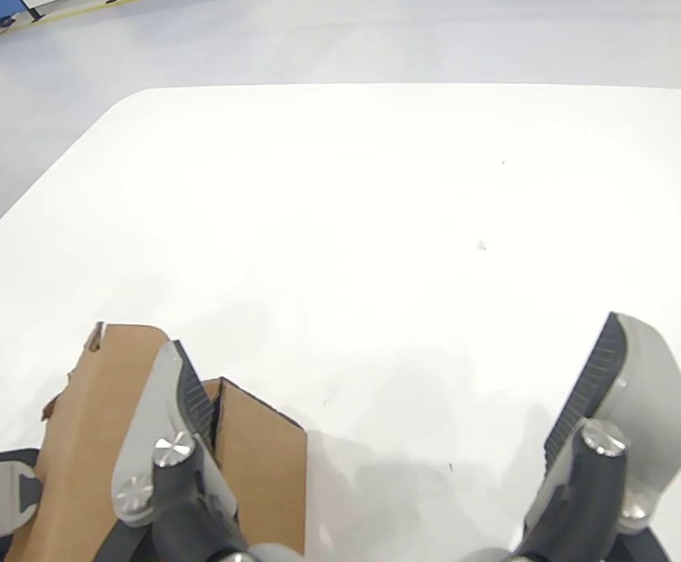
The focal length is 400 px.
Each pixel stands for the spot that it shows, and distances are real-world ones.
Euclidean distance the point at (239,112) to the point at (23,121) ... 326.9cm
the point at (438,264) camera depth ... 25.8cm
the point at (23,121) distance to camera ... 285.5cm
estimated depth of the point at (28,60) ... 377.5cm
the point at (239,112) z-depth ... 45.5cm
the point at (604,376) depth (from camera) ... 7.7cm
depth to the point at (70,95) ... 284.3cm
